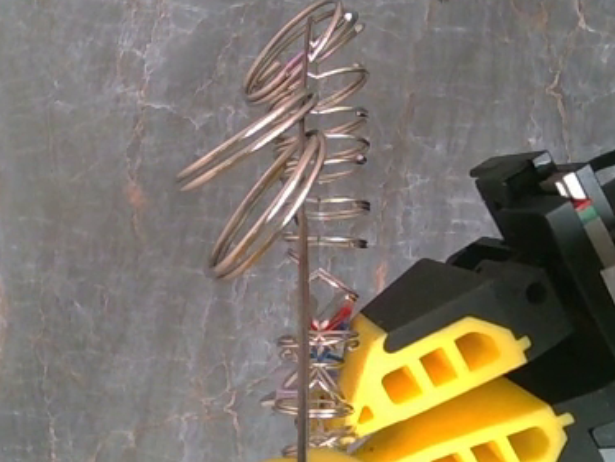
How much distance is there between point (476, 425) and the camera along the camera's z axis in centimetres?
18.6

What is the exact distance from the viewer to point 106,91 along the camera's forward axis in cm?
43.2

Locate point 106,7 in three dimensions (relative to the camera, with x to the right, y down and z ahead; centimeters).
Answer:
(-13.7, -15.2, 43.6)

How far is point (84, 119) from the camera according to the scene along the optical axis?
43.1 cm

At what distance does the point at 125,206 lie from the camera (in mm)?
426

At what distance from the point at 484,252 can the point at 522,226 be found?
33 mm

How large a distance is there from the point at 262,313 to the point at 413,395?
0.783 ft

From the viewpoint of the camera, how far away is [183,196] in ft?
1.393

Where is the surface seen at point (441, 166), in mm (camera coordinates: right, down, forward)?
(86, -41, 419)

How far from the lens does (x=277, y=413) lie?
403mm

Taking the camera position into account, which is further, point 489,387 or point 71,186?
point 71,186

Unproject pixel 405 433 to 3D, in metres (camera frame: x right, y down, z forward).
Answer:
(0.030, 0.063, 0.199)

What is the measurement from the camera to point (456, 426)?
0.623ft

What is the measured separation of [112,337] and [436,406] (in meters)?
0.276

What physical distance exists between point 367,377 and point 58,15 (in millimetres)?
366

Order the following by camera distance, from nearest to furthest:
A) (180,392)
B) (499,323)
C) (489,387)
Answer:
(499,323)
(489,387)
(180,392)

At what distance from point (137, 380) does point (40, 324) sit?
75 mm

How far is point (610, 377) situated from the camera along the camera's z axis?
0.176m

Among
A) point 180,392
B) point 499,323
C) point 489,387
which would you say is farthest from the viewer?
point 180,392

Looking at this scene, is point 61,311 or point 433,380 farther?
point 61,311

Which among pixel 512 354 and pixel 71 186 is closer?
pixel 512 354

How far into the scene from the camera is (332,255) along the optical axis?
41.7cm

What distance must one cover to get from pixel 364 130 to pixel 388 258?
0.278 feet
